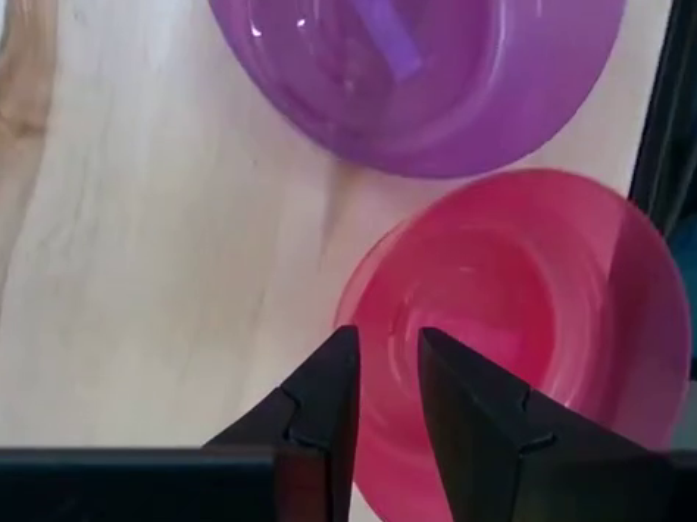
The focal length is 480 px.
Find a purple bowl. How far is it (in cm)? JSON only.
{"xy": [431, 86], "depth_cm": 17.2}
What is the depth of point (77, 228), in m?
0.150
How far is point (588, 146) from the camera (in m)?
0.200
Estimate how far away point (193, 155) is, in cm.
15.7
